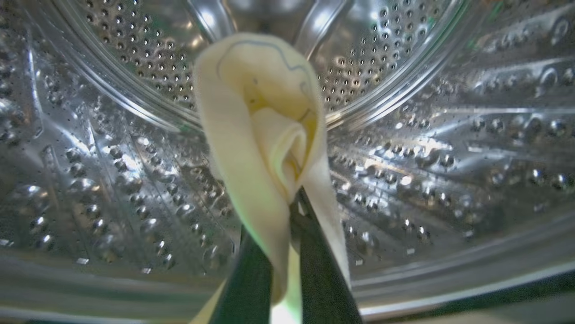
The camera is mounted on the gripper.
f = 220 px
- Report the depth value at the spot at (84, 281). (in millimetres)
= 125
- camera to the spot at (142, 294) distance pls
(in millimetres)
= 136
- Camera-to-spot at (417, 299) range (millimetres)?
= 122
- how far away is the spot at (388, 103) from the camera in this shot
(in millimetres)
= 279
